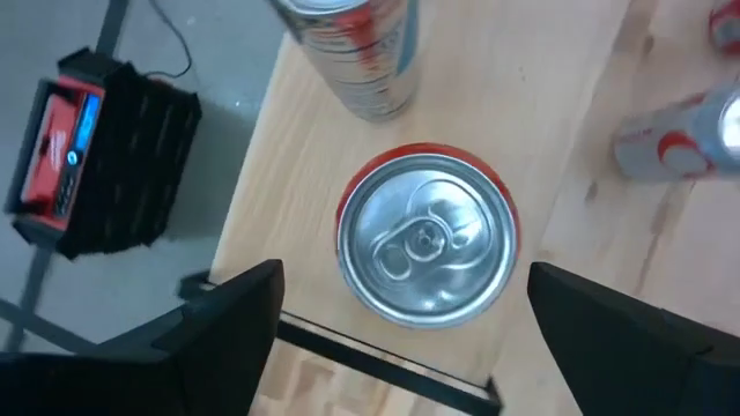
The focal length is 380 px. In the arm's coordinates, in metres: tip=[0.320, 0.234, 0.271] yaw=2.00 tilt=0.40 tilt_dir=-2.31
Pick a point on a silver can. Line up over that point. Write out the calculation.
Silver can: pixel (355, 35)
Going straight down, the gripper lands at: (423, 244)
Error right in the picture ≈ -0.016 m
Error up in the picture ≈ 0.076 m
Picture right, in the arm's axes = (cos(yaw), sin(yaw)) = (cos(2.00), sin(2.00)) = (-0.416, 0.909)
Picture up, in the arm's axes = (-sin(yaw), cos(yaw)) = (-0.909, -0.416)
Move = error right × picture right + error up × picture up = -0.016 × (-0.416, 0.909) + 0.076 × (-0.909, -0.416) = (-0.062, -0.046) m
Goal = tip + move = (0.320, 0.234) + (-0.062, -0.046) = (0.258, 0.188) m
Distance to move = √((-0.062)² + (-0.046)²) = 0.077 m
Lined up before moving (within 0.02 m)? 0.077 ≥ 0.02, so no
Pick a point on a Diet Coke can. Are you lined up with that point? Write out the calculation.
Diet Coke can: pixel (676, 143)
Going straight down, the gripper lands at: (423, 244)
Error right in the picture ≈ 0.180 m
Error up in the picture ≈ 0.069 m
Picture right, in the arm's axes = (cos(yaw), sin(yaw)) = (cos(2.00), sin(2.00)) = (-0.416, 0.909)
Picture up, in the arm's axes = (-sin(yaw), cos(yaw)) = (-0.909, -0.416)
Move = error right × picture right + error up × picture up = 0.180 × (-0.416, 0.909) + 0.069 × (-0.909, -0.416) = (-0.138, 0.135) m
Goal = tip + move = (0.320, 0.234) + (-0.138, 0.135) = (0.182, 0.369) m
Distance to move = √((-0.138)² + 0.135²) = 0.193 m
Lined up (within 0.02 m)? 0.193 ≥ 0.02, so no
